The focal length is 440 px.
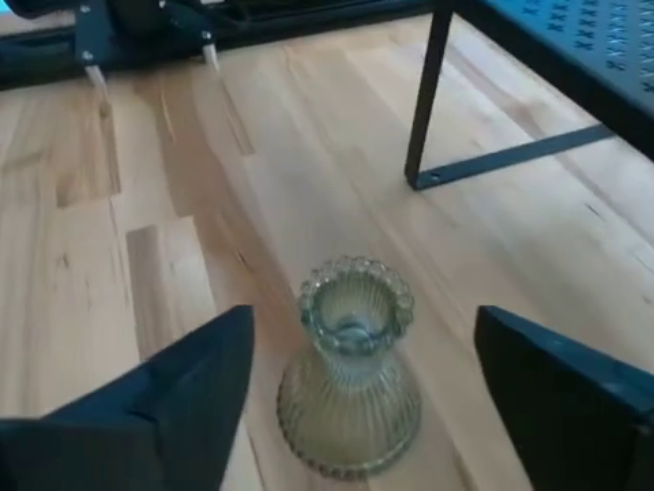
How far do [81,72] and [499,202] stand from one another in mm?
388

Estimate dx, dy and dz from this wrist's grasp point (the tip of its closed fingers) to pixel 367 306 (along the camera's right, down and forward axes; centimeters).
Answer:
(0.2, 0.1, 3.8)

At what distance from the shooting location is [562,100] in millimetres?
381

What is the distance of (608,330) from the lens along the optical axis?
0.239m

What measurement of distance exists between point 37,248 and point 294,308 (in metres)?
0.173

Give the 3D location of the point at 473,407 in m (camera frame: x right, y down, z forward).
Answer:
(0.071, 0.078, 0.214)

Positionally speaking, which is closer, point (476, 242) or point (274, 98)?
point (476, 242)

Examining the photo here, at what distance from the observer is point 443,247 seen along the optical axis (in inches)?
10.98

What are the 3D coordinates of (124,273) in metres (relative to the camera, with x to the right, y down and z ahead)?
(-0.122, 0.017, 0.269)

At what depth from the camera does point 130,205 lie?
30.7 centimetres

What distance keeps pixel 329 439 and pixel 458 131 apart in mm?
263

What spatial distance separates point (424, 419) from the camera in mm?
211

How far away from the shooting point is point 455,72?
0.413 metres

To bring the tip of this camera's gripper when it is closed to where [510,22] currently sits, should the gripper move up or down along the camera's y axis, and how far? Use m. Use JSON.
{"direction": "up", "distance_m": 0.110}

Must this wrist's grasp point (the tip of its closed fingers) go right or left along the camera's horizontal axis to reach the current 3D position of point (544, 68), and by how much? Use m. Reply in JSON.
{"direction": "right", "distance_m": 0.072}

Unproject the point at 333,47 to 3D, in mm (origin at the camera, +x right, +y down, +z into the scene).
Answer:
(6, -202, 451)

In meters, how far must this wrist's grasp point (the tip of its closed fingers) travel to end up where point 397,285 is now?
0.044

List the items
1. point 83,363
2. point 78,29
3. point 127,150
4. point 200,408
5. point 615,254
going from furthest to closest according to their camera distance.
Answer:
1. point 78,29
2. point 127,150
3. point 615,254
4. point 83,363
5. point 200,408

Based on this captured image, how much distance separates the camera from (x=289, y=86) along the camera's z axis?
403 mm

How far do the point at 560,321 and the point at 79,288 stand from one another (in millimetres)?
277

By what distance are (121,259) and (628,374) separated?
10.67 inches

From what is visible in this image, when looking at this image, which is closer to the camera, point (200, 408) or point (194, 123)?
point (200, 408)

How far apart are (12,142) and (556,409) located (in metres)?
0.418

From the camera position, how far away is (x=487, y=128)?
1.172 ft

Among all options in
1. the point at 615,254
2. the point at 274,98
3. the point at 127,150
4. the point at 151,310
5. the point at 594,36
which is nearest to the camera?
the point at 594,36

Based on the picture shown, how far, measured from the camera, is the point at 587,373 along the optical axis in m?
0.070

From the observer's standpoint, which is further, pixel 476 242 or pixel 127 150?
pixel 127 150
